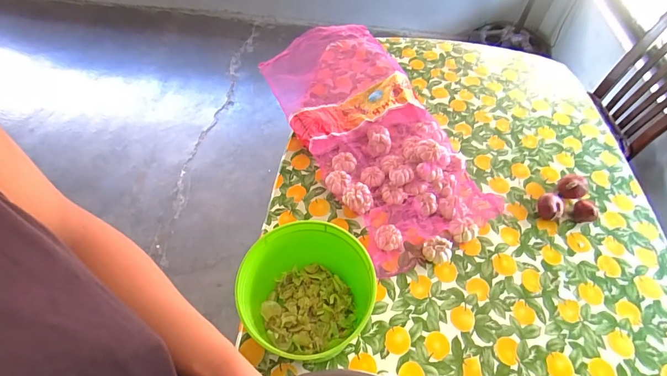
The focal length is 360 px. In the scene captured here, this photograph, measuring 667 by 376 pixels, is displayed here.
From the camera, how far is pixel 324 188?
83.0cm

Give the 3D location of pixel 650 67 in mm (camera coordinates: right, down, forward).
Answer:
(1162, -440, 1308)

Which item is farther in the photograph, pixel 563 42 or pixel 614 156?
pixel 563 42

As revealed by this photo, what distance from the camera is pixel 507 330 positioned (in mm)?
663

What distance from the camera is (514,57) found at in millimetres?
1176

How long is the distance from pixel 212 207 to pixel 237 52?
115.1cm

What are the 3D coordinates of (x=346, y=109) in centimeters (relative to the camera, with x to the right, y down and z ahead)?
(3.4, -20.7, 94.2)

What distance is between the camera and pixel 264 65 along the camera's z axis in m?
1.117

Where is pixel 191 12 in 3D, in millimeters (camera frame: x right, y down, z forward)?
(-971, -1193, 2438)

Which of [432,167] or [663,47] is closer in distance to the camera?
[432,167]

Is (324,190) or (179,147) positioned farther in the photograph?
(179,147)

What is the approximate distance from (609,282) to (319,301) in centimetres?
58.4

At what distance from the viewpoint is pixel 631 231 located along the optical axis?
2.602ft

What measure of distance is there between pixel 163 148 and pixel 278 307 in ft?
4.640

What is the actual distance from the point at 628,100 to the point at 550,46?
3.289ft

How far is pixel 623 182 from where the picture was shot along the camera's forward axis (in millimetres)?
871

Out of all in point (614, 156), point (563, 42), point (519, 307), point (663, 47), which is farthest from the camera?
point (563, 42)

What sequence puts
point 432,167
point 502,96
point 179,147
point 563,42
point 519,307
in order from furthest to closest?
point 563,42 > point 179,147 > point 502,96 > point 432,167 > point 519,307

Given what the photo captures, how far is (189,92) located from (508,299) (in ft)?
6.344

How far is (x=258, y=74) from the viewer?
2156 millimetres

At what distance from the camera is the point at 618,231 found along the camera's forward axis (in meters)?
0.789

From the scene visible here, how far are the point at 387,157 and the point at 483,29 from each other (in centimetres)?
187.5

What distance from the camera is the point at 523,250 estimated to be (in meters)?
0.758
